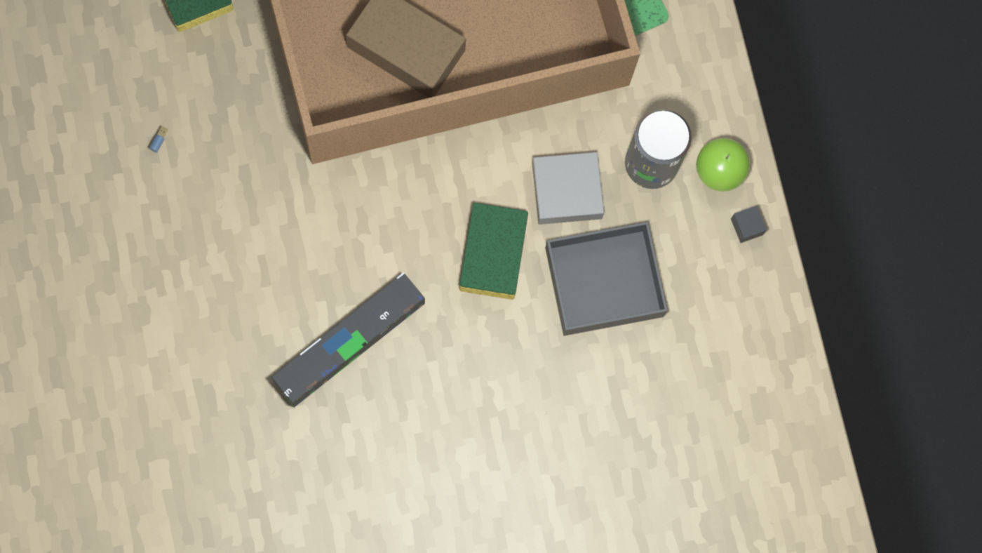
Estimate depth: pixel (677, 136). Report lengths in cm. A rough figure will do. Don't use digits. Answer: two hundred twenty-five centimetres
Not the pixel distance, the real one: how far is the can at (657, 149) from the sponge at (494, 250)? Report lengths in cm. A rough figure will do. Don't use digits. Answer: twenty-three centimetres
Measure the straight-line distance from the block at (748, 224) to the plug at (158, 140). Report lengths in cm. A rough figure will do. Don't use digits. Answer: seventy-two centimetres
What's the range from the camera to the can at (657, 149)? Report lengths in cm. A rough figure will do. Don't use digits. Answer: two hundred twenty-five centimetres
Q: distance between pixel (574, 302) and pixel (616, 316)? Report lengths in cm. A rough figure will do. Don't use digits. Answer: five centimetres
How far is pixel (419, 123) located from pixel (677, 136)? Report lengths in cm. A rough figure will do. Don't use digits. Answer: thirty-one centimetres
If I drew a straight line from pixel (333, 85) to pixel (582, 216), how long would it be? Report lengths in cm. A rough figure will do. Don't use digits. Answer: thirty-four centimetres
